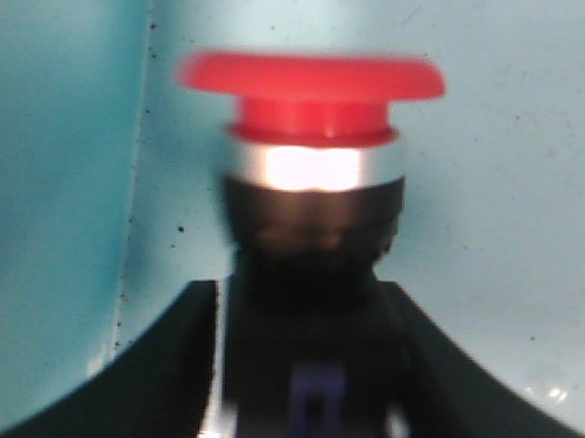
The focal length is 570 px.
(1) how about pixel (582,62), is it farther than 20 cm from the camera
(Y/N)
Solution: N.
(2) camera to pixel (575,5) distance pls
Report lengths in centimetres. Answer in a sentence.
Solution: In camera coordinates, pixel (575,5) has a depth of 14.0 cm.
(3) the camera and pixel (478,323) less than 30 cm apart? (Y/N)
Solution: Y.
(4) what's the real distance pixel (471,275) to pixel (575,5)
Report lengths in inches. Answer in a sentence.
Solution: Pixel (471,275) and pixel (575,5) sit about 2.8 in from each other.
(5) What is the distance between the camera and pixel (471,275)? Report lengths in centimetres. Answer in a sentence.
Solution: Pixel (471,275) is at a depth of 14.8 cm.
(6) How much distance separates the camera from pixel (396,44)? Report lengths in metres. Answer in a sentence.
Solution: The distance between the lens and pixel (396,44) is 0.145 m.
